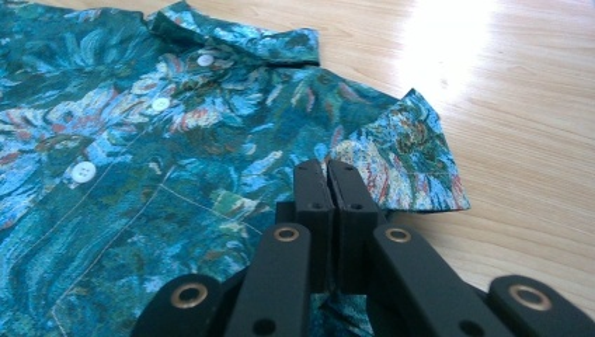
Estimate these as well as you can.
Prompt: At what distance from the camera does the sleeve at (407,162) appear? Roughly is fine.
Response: Approximately 0.16 metres.

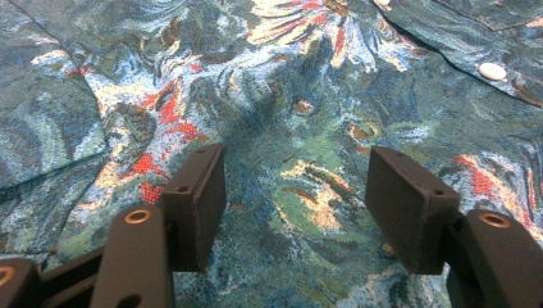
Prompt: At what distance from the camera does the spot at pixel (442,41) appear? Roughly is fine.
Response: Approximately 0.17 metres.

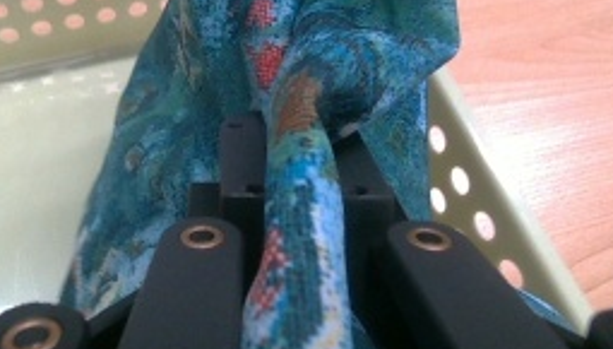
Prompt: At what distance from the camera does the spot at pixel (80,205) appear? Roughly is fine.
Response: Approximately 0.21 metres.

